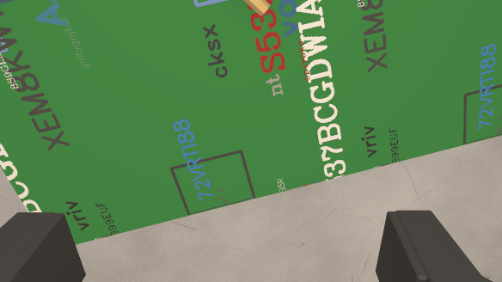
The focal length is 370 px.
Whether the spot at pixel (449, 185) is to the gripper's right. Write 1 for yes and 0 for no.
1
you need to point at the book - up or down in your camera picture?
Up.
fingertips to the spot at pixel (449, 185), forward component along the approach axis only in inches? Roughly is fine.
3 in.
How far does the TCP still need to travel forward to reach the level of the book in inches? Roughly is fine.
2 in.
